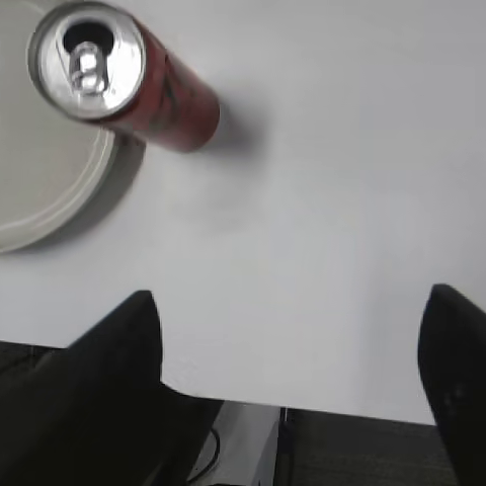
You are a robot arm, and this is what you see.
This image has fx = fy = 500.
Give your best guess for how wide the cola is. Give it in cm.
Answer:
roughly 4.8cm
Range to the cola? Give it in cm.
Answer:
roughly 22.2cm
